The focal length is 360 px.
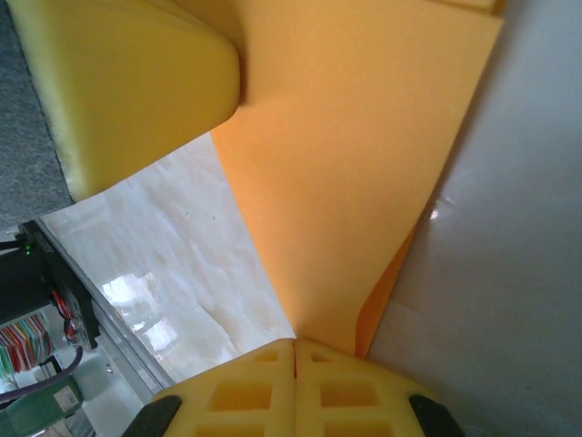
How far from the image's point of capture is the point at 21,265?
328mm

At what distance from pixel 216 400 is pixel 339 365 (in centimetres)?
2.6

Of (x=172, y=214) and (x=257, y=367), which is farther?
(x=172, y=214)

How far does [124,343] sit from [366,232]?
25.7 centimetres

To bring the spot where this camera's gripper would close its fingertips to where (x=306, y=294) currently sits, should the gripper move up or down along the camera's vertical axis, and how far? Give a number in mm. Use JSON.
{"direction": "up", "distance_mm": 18}

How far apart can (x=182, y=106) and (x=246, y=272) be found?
0.176 feet

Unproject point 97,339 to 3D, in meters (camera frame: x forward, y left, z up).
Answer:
(0.316, 0.172, -0.104)

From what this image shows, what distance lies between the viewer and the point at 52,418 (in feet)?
2.02

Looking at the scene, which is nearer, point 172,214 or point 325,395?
point 325,395

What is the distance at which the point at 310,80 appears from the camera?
66mm

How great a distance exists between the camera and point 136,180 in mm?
141

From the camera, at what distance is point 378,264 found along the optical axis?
70 mm

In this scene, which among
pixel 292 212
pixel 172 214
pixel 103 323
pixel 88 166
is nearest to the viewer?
pixel 88 166

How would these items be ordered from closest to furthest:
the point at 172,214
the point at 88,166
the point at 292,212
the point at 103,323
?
the point at 88,166
the point at 292,212
the point at 172,214
the point at 103,323

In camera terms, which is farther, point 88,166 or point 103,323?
point 103,323

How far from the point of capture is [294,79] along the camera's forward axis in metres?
0.07

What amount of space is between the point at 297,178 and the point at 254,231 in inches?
0.94

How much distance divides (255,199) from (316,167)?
0.02m

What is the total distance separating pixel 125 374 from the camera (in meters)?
0.28

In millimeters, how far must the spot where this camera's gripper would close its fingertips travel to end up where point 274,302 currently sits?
16

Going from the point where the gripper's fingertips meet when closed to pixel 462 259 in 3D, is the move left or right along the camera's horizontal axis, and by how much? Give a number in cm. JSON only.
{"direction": "right", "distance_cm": 2.7}

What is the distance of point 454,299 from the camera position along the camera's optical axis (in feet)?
0.20

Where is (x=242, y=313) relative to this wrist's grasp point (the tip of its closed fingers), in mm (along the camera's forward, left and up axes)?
(23, 16, 6)

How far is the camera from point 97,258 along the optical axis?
0.23m

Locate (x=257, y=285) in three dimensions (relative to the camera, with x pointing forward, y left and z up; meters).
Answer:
(0.104, 0.010, -0.018)

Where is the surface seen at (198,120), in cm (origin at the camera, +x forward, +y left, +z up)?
(7.1, 1.9, 2.0)

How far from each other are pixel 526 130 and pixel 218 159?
7.1 centimetres
